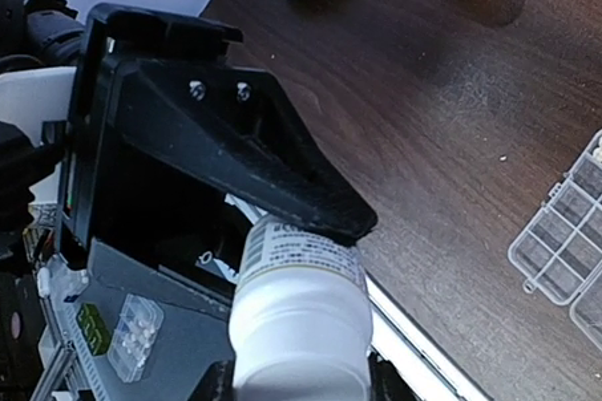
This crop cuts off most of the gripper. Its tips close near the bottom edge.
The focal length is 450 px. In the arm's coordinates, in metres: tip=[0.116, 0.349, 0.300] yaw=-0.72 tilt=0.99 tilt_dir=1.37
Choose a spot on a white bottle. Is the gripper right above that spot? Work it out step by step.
White bottle: pixel (302, 308)
Going straight down, the gripper lands at: (302, 381)
Error right in the picture ≈ 0.008 m
Error up in the picture ≈ 0.016 m
Picture right, in the arm's axes = (cos(yaw), sin(yaw)) = (cos(-0.72), sin(-0.72)) = (0.752, -0.659)
Picture up, in the arm's axes = (-sin(yaw), cos(yaw)) = (0.659, 0.752)
Move = error right × picture right + error up × picture up = 0.008 × (0.752, -0.659) + 0.016 × (0.659, 0.752) = (0.017, 0.007) m
New position = tip + move = (0.116, 0.349) + (0.017, 0.007) = (0.133, 0.356) m
Distance to move = √(0.017² + 0.007²) = 0.018 m
Lined up (within 0.02 m)? 0.018 < 0.02, so yes
